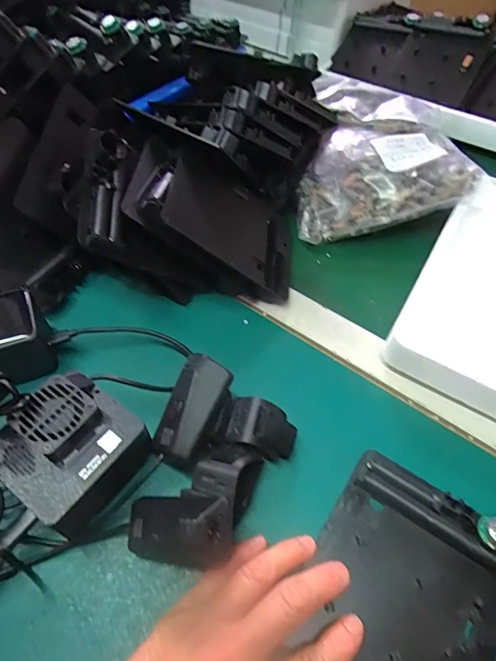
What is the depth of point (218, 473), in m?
0.227
